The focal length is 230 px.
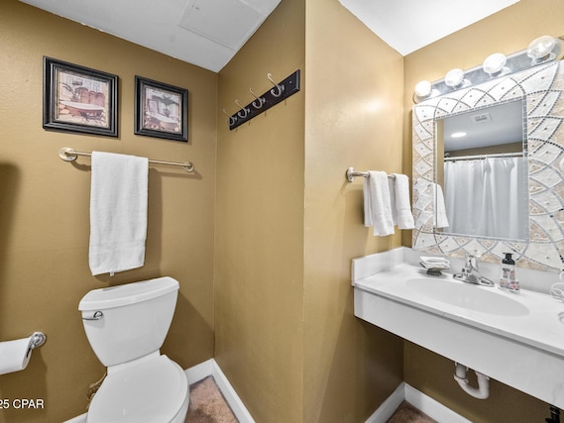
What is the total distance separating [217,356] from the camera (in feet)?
5.64

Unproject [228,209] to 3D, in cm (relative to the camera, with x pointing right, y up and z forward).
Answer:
(-36, 1, 158)

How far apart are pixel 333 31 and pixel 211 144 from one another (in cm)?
108

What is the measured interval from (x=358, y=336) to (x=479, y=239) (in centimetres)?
83

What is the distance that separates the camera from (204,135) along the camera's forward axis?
5.63 ft

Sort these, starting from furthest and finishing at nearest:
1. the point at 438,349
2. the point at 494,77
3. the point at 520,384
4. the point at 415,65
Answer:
the point at 415,65 → the point at 494,77 → the point at 438,349 → the point at 520,384

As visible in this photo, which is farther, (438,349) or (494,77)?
(494,77)

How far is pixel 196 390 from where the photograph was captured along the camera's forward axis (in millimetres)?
1616

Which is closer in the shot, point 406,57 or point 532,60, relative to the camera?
point 532,60

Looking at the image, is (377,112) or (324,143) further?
(377,112)

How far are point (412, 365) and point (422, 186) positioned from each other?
44.7 inches

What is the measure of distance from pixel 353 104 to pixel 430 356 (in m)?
1.52

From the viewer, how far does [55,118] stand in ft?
4.11

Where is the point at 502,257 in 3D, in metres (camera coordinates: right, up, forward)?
(1.10, -0.23, 1.10)

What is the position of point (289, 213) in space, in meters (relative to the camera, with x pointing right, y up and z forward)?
(0.04, -0.01, 1.05)

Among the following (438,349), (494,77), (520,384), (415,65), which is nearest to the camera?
(520,384)

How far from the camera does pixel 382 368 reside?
131 centimetres

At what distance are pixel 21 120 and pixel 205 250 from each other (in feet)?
3.84

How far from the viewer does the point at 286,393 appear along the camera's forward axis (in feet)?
3.44

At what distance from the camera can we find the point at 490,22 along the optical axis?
3.75 ft

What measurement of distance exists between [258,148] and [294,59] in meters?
0.46

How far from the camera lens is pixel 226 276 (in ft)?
5.25

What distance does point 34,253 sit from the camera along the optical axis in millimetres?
1216
